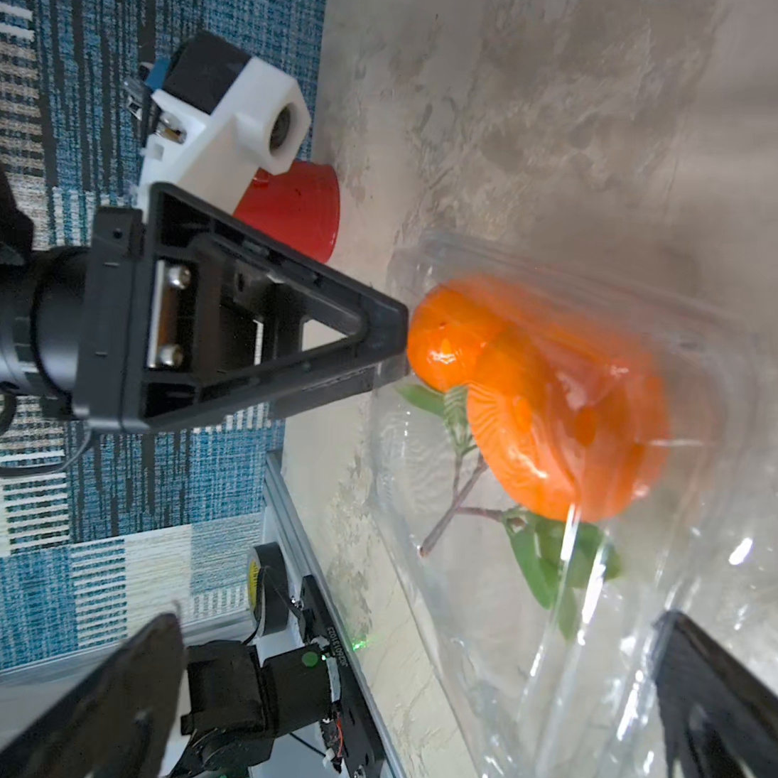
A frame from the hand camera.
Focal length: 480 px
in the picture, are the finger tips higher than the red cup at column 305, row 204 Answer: no
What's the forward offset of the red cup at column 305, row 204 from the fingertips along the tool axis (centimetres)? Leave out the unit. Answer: 39.1
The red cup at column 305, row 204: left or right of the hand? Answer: left
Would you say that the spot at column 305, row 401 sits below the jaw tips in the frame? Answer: no
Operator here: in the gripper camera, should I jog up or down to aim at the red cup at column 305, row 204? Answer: up
